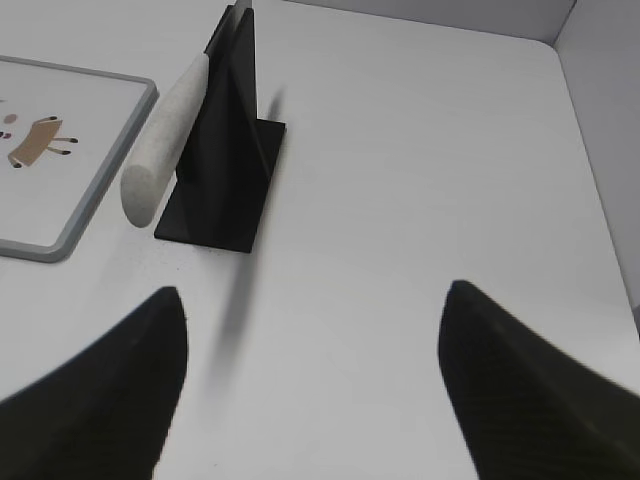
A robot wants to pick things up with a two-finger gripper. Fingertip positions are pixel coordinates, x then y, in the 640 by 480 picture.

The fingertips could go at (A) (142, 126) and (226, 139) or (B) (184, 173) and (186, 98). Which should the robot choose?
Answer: A

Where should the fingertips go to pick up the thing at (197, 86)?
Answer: [[141, 125], [231, 129]]

